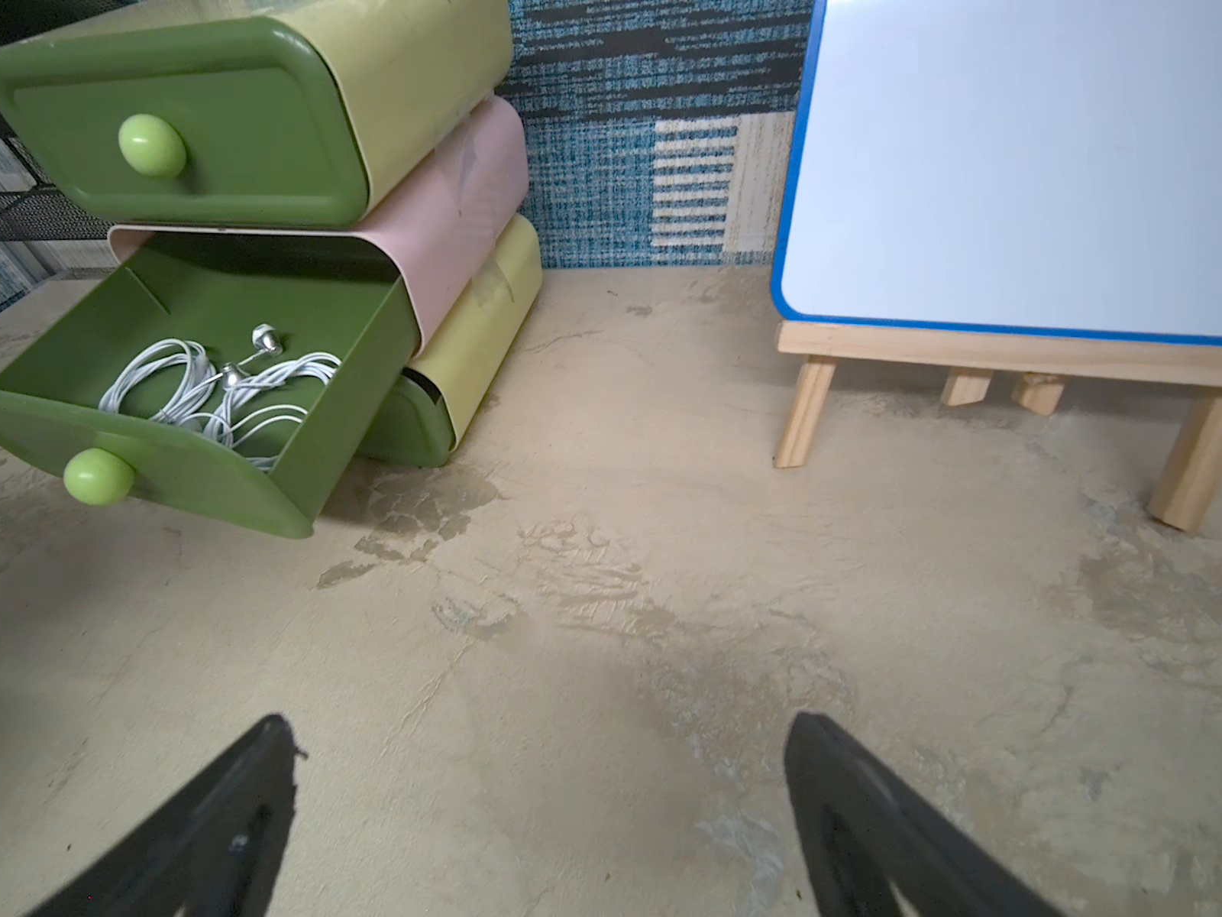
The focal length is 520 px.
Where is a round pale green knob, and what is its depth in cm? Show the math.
Position in the image: (151, 144)
Edges: (132, 167), (172, 127)
Span in the image = sqrt((172 - 132)^2 + (167 - 127)^2) = 57 px
Actual span ≈ 2.5 cm
Depth = focal length * actual span / span in the image = 520 * 2.5 / 57 = 22.8 cm
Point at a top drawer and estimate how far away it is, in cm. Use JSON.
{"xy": [208, 112], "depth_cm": 22.6}
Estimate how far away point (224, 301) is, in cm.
35.2
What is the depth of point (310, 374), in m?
0.304
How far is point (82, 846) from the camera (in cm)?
22.7
